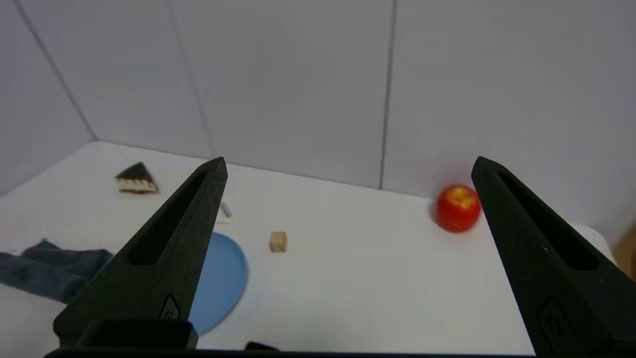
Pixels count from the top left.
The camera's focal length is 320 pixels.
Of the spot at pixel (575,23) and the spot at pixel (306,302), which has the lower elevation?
The spot at pixel (306,302)
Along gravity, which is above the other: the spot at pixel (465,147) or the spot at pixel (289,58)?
The spot at pixel (289,58)
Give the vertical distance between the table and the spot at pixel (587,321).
15.0 inches
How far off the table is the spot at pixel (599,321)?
15.1 inches
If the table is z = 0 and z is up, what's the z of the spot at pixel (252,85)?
8.1 inches
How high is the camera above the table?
17.5 inches
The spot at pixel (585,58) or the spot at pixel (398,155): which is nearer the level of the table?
The spot at pixel (398,155)
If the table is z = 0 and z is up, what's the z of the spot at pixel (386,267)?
0.0 inches
